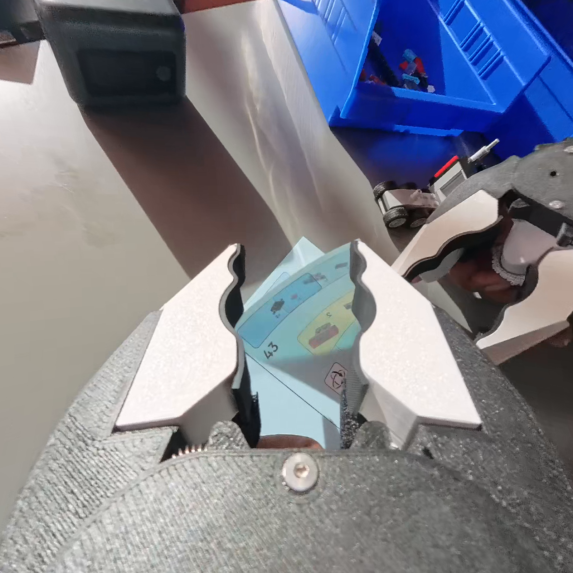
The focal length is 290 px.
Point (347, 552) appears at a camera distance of 4 cm.
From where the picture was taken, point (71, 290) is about 16 cm away.
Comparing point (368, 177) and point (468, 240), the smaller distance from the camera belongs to point (468, 240).
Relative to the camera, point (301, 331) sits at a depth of 19 cm.
